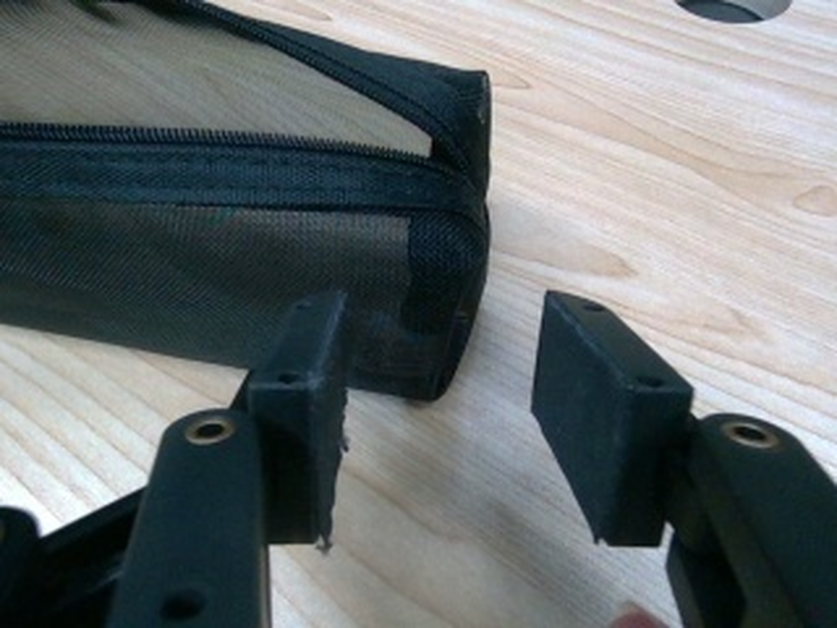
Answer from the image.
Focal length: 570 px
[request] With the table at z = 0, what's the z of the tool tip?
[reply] 42 millimetres.
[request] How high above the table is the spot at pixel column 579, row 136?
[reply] 0 millimetres.
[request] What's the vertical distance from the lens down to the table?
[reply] 141 millimetres.
